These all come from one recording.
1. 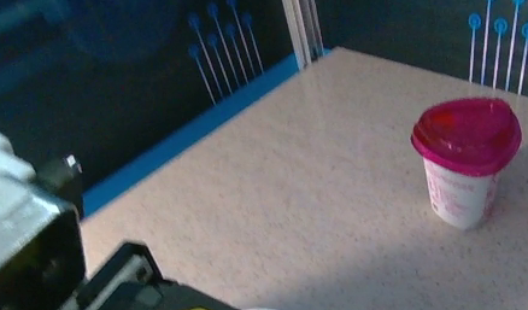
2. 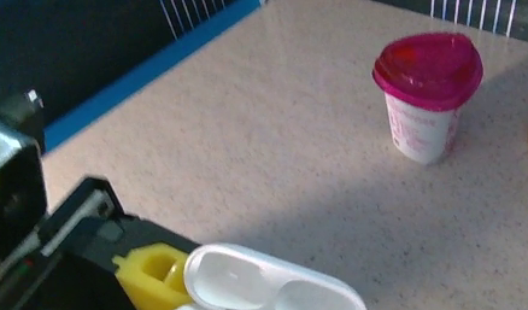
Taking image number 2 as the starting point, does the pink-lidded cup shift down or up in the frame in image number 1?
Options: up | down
down
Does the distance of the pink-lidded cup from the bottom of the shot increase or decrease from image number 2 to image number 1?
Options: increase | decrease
decrease
